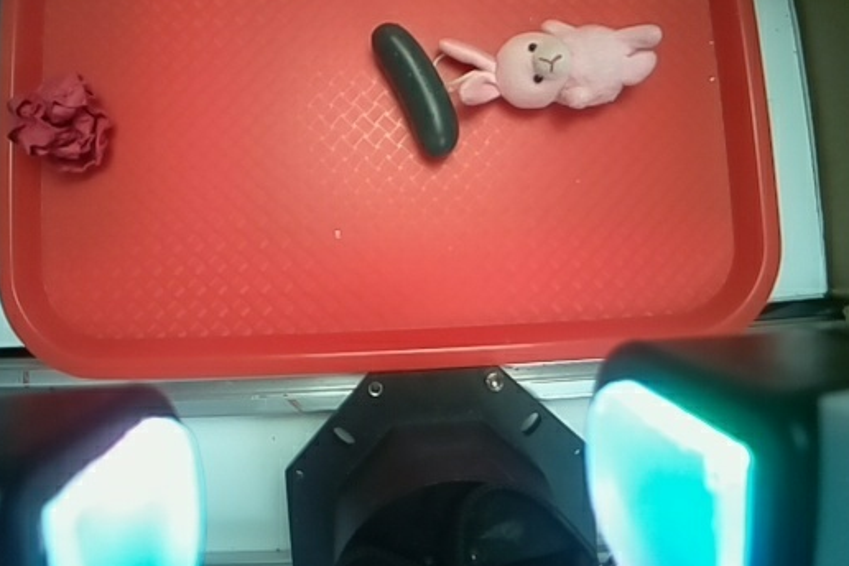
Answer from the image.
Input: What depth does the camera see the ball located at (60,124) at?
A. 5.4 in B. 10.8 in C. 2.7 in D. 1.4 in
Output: B. 10.8 in
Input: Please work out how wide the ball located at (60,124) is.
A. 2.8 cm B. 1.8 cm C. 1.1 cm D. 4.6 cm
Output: D. 4.6 cm
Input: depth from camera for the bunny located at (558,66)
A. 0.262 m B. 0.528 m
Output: A. 0.262 m
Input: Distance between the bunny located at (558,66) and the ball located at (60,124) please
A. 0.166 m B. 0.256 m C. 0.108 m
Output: B. 0.256 m
